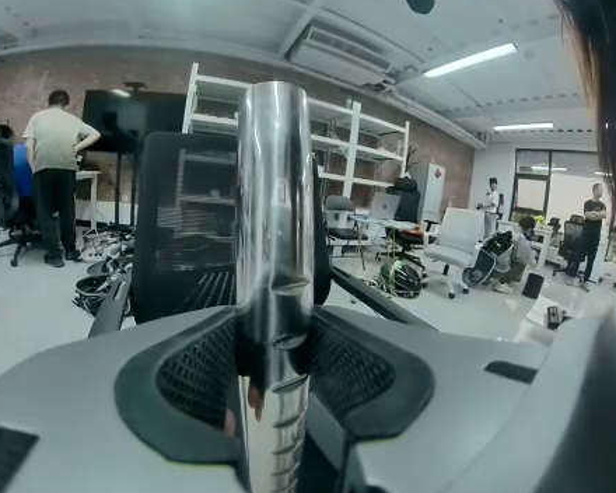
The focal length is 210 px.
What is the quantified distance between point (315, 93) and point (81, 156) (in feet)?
11.685

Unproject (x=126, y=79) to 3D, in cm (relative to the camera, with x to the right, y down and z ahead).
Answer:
(-233.5, -212.2, 160.7)

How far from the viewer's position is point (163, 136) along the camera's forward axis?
0.383 m

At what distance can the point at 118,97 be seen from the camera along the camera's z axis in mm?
1400

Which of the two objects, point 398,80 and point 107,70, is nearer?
point 107,70

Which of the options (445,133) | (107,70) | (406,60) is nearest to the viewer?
(107,70)

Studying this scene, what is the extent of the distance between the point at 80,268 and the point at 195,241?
184.5 cm

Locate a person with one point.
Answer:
(56, 172)

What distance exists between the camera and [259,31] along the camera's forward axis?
1986mm

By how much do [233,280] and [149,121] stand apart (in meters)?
2.410

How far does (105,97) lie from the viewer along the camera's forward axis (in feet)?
4.349

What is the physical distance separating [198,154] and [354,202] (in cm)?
353.9

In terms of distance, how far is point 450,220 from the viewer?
2.456 metres

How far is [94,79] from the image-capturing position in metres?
1.377

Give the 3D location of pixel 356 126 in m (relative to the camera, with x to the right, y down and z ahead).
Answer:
(0.693, -1.563, 2.561)

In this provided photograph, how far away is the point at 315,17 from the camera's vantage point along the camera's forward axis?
1.709 meters

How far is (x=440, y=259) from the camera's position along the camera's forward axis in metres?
2.182

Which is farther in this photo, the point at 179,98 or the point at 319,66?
the point at 319,66
